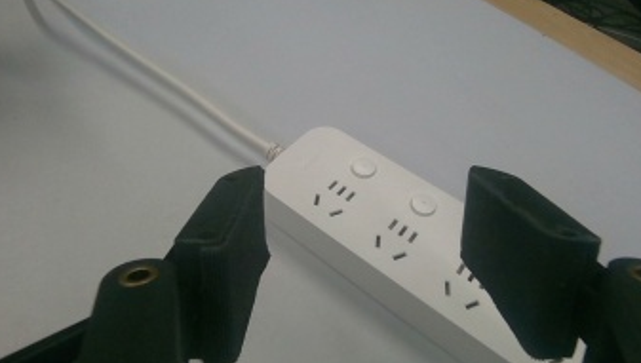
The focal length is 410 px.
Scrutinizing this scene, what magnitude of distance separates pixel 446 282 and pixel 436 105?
0.569ft

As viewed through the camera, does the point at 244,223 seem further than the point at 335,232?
No

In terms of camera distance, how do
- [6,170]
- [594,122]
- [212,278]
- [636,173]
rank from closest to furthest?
[212,278], [6,170], [636,173], [594,122]

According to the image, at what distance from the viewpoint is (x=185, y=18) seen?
39.2cm

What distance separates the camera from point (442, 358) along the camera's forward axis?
217 millimetres

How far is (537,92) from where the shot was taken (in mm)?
352

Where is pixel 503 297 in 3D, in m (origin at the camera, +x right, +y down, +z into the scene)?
(0.038, 0.024, 0.085)

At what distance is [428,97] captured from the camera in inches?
13.42

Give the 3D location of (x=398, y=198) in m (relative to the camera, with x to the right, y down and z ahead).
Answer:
(0.045, 0.010, 0.238)

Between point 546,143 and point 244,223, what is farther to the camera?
point 546,143

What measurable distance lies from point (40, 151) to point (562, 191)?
1.196ft

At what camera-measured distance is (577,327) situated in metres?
0.073

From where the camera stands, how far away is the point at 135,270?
6.6 cm

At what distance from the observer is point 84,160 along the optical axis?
28.1 cm

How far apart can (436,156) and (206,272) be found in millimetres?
258

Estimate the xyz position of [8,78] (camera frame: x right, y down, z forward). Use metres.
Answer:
(-0.251, -0.083, 0.327)

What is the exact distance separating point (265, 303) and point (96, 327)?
0.593 feet

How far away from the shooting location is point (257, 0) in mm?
417

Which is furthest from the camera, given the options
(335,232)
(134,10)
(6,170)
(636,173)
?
(134,10)

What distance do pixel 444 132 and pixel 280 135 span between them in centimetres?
12.5

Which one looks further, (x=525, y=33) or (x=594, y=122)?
(x=525, y=33)

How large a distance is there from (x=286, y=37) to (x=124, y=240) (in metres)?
0.233

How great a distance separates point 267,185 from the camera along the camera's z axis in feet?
0.784
